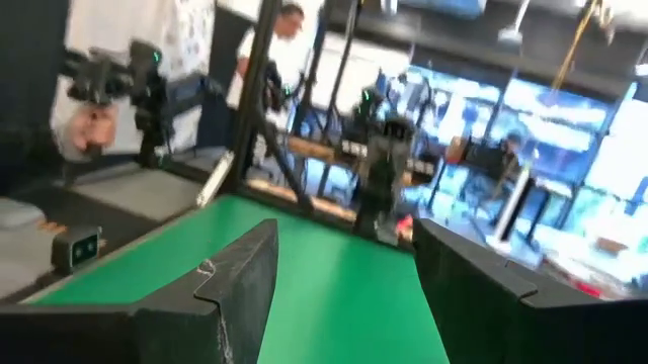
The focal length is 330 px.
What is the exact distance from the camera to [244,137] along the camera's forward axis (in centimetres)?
81.4

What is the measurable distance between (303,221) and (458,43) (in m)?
4.02

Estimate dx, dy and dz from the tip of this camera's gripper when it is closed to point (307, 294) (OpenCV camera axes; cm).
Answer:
(-3.3, 16.5, 41.7)

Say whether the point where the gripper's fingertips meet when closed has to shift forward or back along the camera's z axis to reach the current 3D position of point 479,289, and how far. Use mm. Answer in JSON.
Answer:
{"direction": "back", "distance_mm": 39}

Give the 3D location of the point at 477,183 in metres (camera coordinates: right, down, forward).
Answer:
(1.761, 0.044, 3.720)

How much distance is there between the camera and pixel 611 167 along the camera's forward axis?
3.81m

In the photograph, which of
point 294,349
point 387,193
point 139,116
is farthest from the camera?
point 139,116

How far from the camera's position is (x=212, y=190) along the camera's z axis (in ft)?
2.56

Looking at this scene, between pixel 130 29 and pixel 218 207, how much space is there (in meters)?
2.70

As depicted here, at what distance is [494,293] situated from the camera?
2.57 inches

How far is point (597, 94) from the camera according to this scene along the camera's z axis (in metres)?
3.76

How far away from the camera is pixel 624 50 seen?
364.5cm

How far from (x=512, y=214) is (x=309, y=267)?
3.56 metres

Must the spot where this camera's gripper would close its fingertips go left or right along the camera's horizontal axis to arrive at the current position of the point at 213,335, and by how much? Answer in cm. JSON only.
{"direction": "left", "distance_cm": 2.9}

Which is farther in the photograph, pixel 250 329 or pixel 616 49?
pixel 616 49

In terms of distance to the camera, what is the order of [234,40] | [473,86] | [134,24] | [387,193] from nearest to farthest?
[387,193]
[134,24]
[234,40]
[473,86]

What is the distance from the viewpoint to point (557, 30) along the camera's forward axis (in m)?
3.76

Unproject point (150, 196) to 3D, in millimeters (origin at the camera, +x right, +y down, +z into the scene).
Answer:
(-379, 38, 729)

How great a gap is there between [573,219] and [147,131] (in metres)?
4.70

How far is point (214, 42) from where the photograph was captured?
11.437ft

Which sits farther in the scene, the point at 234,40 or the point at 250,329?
the point at 234,40

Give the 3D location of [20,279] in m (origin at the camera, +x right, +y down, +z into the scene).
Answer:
(-0.364, 0.121, 0.396)

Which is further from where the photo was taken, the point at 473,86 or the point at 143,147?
the point at 473,86

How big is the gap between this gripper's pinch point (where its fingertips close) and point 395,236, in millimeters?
728

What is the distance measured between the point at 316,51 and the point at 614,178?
3766 millimetres

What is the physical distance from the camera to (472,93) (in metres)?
3.90

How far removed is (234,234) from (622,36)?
192.89 inches
